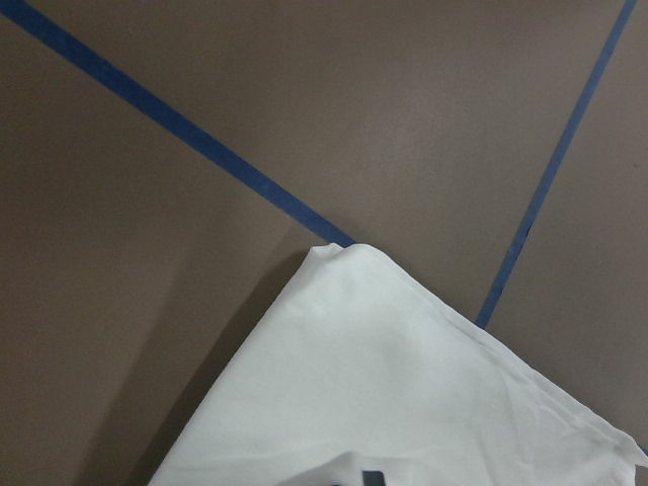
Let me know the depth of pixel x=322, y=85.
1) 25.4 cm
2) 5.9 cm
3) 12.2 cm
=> 1)
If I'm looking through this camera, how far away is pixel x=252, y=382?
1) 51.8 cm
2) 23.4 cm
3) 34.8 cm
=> 2)
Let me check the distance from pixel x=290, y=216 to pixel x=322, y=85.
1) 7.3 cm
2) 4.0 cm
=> 1)
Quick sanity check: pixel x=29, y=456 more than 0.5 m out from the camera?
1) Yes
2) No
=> 2)
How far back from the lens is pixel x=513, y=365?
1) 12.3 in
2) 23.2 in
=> 1)
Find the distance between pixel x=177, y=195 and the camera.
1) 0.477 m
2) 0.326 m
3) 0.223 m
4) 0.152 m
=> 3)
